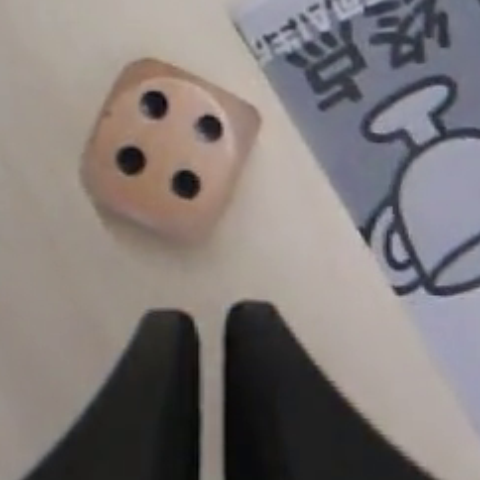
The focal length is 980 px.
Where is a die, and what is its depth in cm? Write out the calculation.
Position in the image: (169, 141)
Endpoints: (135, 221), (199, 78)
Size in pixels = √((199 - 135)² + (221 - 78)²) = 157 px
Physical size ≈ 3.0 cm
Distance from the camera = focal length × physical size / size in pixels = 980 × 3.0 / 157 = 18.7 cm
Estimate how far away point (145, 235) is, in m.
0.21
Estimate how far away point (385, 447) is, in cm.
8.3
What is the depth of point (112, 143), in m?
0.19
